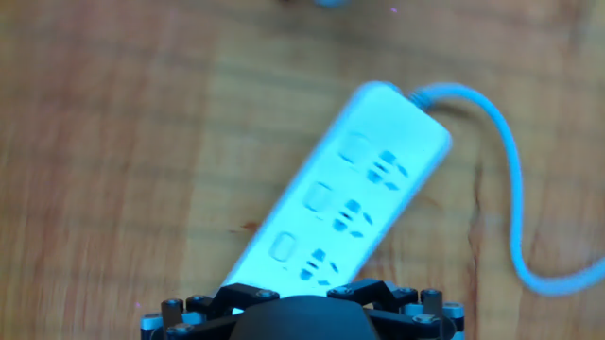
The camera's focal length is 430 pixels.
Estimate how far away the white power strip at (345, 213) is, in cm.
30.8
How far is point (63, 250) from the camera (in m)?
0.309
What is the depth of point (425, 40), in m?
0.324
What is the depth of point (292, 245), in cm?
29.8
